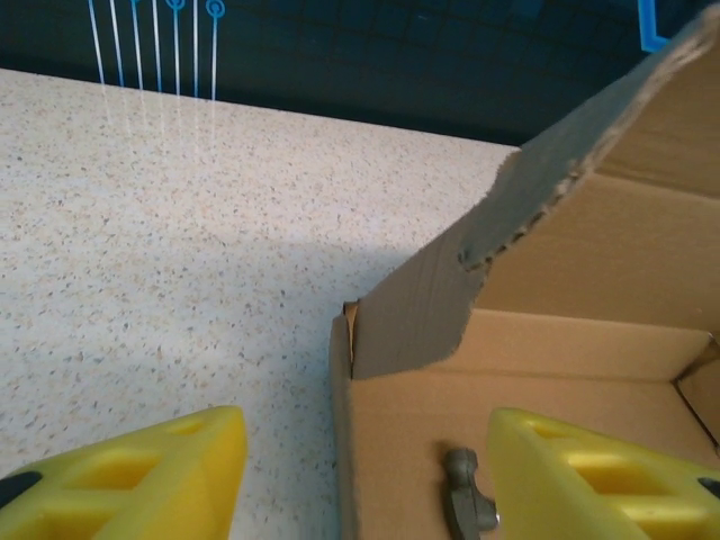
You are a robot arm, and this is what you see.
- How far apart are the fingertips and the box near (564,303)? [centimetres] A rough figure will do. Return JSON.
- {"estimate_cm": 20}
